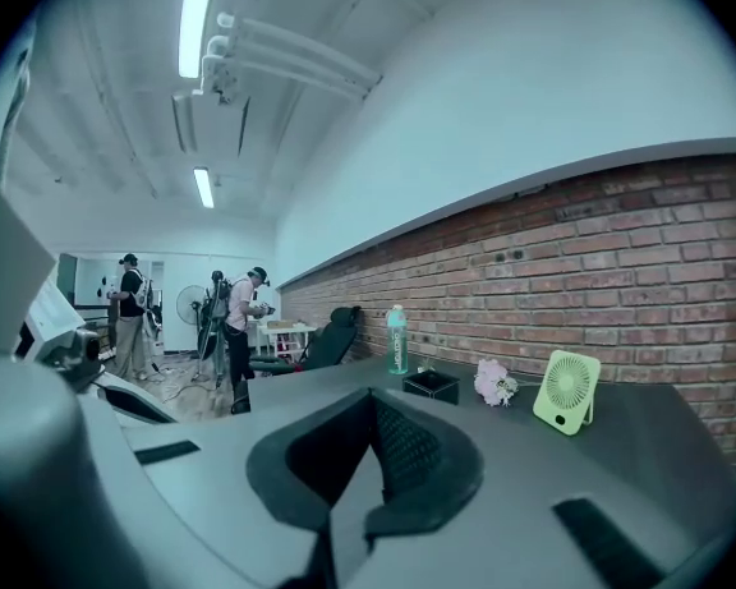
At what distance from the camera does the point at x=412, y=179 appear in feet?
Roughly 2.9 ft
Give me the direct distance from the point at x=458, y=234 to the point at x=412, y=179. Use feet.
Roughly 1.2 ft
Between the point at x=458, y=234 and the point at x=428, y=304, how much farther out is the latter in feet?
Roughly 0.5 ft
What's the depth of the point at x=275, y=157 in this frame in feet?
Roughly 7.9 ft
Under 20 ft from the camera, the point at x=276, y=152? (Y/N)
Y
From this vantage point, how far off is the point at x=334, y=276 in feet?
Roughly 6.3 ft
